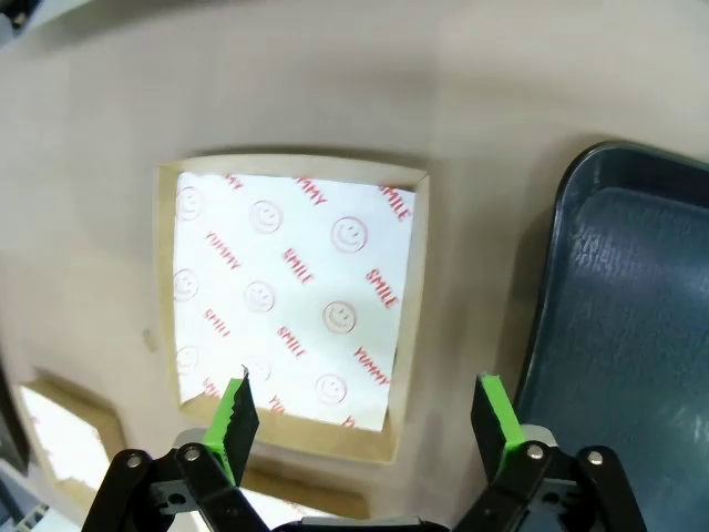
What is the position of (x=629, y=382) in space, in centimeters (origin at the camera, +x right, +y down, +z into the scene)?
(14.7, 5.9, 17.9)

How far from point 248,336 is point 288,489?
0.108 meters

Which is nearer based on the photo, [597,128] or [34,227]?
[597,128]

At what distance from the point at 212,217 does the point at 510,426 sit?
17.1cm

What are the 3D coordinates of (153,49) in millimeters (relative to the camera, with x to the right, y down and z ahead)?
(-117, -128, 182)

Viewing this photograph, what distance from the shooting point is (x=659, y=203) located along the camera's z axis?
15.5cm

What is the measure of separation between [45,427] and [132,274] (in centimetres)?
22.7

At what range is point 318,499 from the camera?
233mm

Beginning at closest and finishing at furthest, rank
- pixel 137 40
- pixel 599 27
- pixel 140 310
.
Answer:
pixel 599 27
pixel 137 40
pixel 140 310

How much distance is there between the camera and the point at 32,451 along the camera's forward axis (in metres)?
0.349

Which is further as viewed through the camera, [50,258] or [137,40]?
[50,258]

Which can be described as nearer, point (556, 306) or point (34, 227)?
point (556, 306)

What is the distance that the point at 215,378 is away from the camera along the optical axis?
8.96 inches

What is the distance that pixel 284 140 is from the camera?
18.9 cm

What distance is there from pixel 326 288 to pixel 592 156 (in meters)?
0.139

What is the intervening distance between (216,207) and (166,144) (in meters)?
0.049

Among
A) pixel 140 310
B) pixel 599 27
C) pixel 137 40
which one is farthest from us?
pixel 140 310

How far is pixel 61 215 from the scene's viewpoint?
0.755 ft

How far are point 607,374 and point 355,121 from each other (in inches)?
7.20

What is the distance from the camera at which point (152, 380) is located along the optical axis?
24.7 cm

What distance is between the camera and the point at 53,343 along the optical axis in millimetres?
269

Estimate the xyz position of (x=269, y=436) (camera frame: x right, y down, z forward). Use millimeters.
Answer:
(-52, 94, 217)

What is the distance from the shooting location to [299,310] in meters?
0.210
